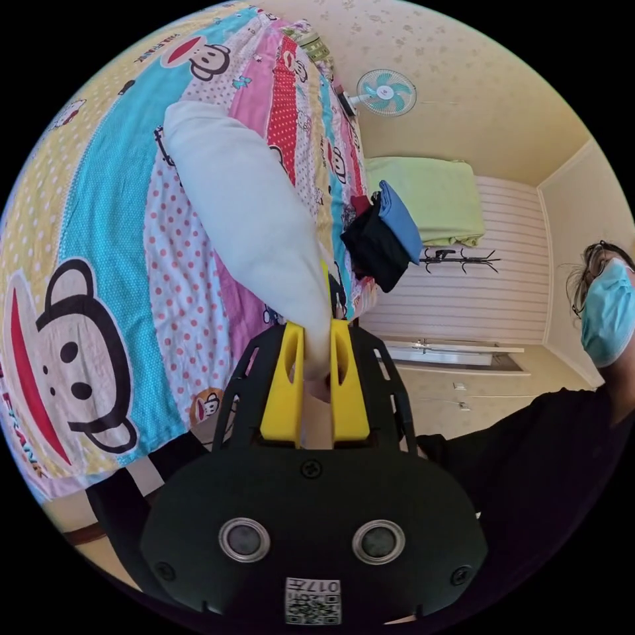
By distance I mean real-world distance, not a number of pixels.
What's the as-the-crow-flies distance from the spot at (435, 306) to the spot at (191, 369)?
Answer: 261.8 cm
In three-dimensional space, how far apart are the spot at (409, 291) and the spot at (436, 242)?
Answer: 72.9 cm
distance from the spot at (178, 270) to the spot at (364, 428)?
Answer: 26.6 cm
